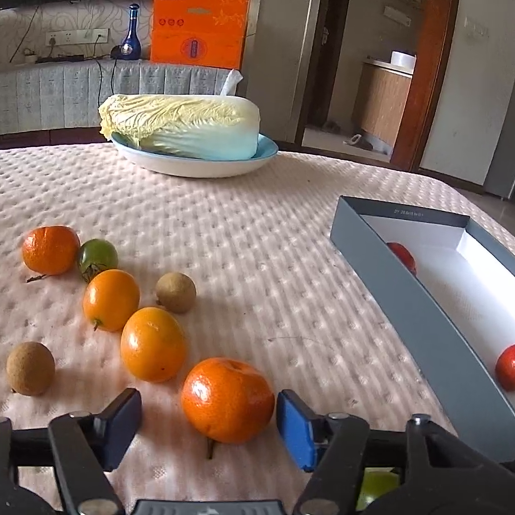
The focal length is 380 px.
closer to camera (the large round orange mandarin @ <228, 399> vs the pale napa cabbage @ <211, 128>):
the large round orange mandarin
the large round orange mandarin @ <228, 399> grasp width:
0.038 meters
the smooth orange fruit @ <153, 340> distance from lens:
0.167 meters
